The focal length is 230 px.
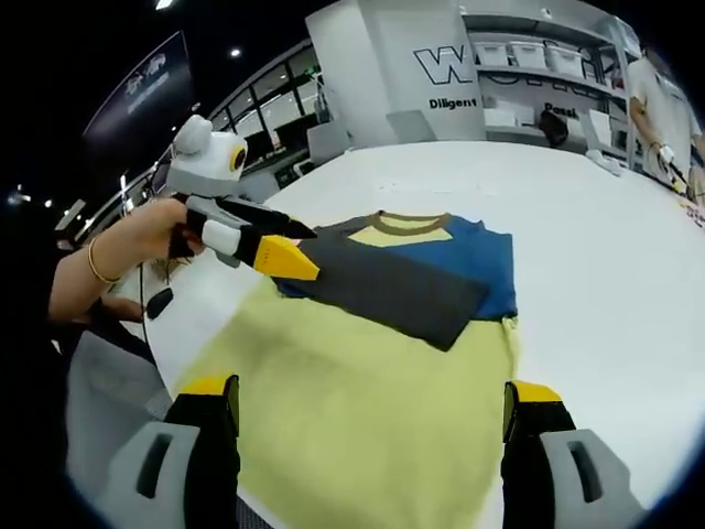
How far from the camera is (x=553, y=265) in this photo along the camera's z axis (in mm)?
224

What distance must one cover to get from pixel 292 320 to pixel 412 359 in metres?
0.152

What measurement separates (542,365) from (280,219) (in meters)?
0.292

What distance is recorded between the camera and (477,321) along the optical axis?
20.6 centimetres

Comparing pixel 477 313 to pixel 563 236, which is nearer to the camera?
pixel 477 313

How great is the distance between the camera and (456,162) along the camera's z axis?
1.951ft

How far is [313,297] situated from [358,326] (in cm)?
8.3

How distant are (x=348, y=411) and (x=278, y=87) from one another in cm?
446.4

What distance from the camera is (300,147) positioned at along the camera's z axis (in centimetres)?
237.2

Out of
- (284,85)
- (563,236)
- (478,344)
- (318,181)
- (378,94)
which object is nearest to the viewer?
(478,344)

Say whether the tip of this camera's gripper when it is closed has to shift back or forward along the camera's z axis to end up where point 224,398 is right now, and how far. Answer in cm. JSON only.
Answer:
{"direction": "back", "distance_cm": 5.3}

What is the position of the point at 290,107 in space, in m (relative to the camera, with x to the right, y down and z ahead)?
(-1.255, -2.820, 2.990)

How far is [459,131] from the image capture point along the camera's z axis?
6.659ft

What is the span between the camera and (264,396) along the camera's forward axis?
196mm

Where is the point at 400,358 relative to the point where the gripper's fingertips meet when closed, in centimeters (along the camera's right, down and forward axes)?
(2.1, 2.0, 7.2)

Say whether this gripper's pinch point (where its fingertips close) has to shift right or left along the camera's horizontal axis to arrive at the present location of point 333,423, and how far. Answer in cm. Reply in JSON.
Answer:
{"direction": "left", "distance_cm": 3.8}

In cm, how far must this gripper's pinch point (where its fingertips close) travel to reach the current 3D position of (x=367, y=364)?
8.0

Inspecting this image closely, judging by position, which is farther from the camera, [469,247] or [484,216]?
[484,216]

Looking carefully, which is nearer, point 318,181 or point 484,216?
point 484,216

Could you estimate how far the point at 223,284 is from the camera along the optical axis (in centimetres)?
39.3

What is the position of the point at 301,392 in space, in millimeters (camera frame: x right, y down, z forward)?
(-60, 110, 193)

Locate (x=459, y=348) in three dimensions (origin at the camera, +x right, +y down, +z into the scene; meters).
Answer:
(0.085, 0.066, 0.190)

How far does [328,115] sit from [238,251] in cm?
266.4

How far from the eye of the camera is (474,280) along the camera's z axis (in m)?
0.239

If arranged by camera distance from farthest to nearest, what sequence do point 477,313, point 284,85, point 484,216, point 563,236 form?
point 284,85 → point 484,216 → point 563,236 → point 477,313

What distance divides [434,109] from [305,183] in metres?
2.140

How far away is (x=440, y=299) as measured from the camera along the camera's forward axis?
0.236 meters
